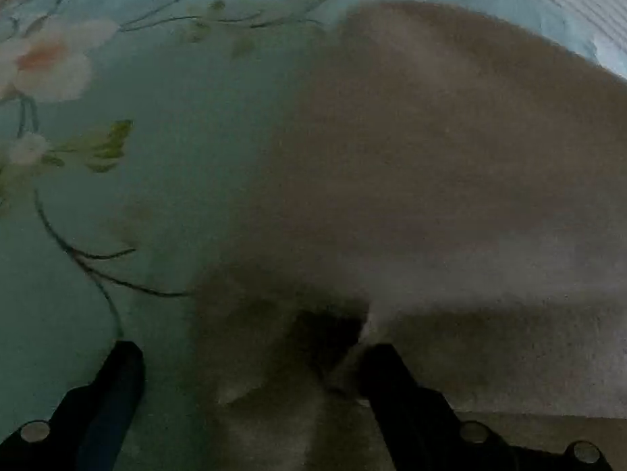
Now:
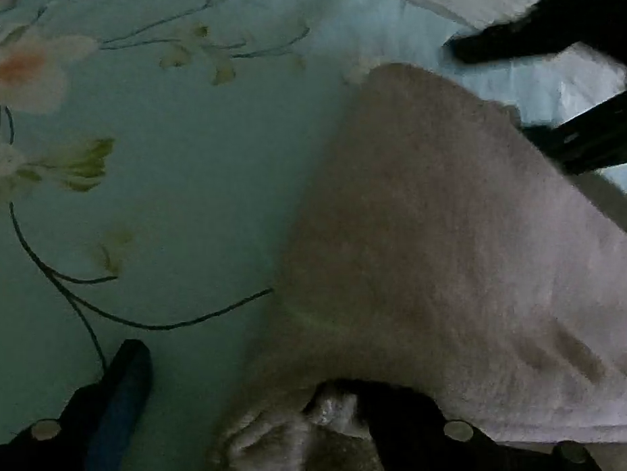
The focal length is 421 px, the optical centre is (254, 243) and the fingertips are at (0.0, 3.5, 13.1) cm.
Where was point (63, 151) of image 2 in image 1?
[84, 136]
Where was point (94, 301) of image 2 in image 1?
[115, 274]
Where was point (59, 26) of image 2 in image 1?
[78, 12]
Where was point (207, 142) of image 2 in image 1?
[226, 115]
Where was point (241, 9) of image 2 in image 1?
out of view
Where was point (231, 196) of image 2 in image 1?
[250, 167]
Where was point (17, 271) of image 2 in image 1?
[43, 252]
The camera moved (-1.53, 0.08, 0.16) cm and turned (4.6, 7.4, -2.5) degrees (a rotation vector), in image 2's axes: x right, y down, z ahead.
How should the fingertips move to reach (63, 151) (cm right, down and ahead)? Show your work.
In image 1: (84, 136)
Lens distortion: too large to triangulate
Estimated depth ≈ 17.6 cm
Right of the camera ≈ -8.8 cm
Down from the camera ≈ -4.2 cm
From the fingertips = (right, down, depth) - fingertips = (-8.8, -4.2, 17.6) - (0.0, 3.5, 13.1) = (-8.8, -7.7, 4.5) cm
Between the fingers? no
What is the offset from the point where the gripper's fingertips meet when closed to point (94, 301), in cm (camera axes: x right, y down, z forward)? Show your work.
In image 1: (115, 274)
Lens distortion: small
Without the rotation = (115, 274) rotated by (-4.6, -7.4, 2.5) degrees = (48, 303)
Disparity in x = 48 - 94 = -46 px
Pixels from centre = 48 - 254 = -206 px
Depth = (focal length · move right - pixels from centre · move ahead) / disparity = (421 · (-1.53) - (-206) · 0.16) / (-46) = (-644.13 - (-32.96)) / (-46) = -611.17 / (-46) = 13.3 cm
Right of the camera ≈ -5.3 cm
Down from the camera ≈ 1.9 cm
From the fingertips = (right, down, depth) - fingertips = (-5.3, 1.9, 13.3) - (0.0, 3.5, 13.1) = (-5.3, -1.6, 0.2) cm
Between the fingers? no
